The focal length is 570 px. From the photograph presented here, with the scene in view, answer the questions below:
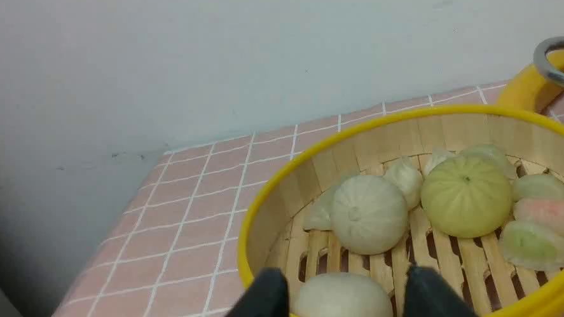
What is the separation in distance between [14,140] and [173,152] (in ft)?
0.600

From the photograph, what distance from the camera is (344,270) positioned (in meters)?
0.365

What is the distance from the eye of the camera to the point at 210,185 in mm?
549

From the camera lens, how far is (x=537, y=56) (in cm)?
39.4

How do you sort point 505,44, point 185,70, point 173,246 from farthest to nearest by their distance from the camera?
point 185,70
point 505,44
point 173,246

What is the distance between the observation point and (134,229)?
1.711 ft

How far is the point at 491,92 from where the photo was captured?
1.764ft

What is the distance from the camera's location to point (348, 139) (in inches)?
16.58

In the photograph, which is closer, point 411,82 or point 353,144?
point 353,144

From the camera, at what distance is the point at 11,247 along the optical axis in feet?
2.520

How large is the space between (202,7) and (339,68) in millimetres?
143

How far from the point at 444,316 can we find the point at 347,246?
0.262 m

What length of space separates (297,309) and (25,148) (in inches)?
19.49

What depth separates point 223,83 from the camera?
0.599m

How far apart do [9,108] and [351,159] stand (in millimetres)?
412

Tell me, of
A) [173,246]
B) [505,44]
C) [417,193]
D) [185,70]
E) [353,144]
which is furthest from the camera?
[185,70]

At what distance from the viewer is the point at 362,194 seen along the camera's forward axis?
13.49 inches

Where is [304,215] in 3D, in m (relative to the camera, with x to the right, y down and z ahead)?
(0.016, 0.041, 0.414)

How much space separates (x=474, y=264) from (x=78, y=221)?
542 mm

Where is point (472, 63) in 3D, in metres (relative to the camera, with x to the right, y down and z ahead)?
(0.186, -0.093, 0.549)

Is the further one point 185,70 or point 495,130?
point 185,70

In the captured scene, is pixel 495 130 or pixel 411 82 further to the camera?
pixel 411 82

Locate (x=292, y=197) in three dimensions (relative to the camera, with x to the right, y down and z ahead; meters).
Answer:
(0.008, 0.028, 0.411)
